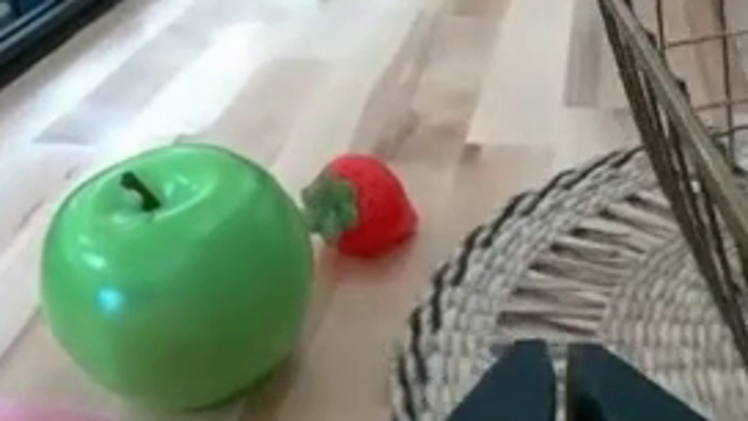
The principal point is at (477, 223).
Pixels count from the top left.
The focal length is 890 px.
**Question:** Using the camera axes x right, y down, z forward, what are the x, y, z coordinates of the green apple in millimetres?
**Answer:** -78, 5, 234

